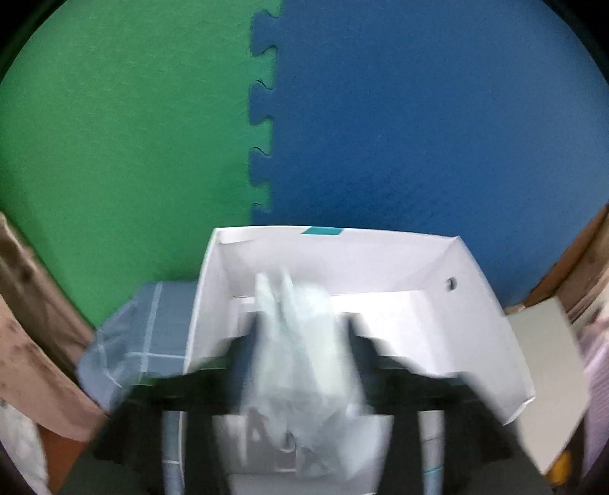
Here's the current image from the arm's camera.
Operator: Guess how far the green foam mat at (126, 133) is from the lens.
Robot: 0.175 metres
Operator: Camera distance of the open white shoe box at (476, 305)?
Robot: 0.233 metres
Operator: Note to self: check how much farther the grey-blue checked cloth at (152, 335) is from the camera than the blue foam mat at (438, 114).
Robot: 0.062 metres
Operator: the surface at (166, 193) or the surface at (243, 297) nearer to camera
Robot: The surface at (166, 193)
Operator: What's the distance to the surface at (434, 208) from the camera position?
Robot: 0.286 metres
Operator: Less than 0.08 metres from the camera: is that where the surface at (234, 436) is?
Robot: Nope
